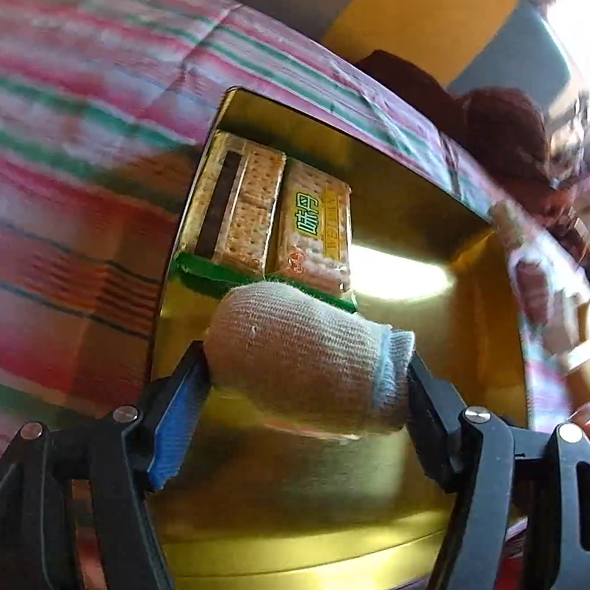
grip width for the rolled beige sock:
3.8 cm.
the packs vs the rolled beige sock nearer camera:
The rolled beige sock.
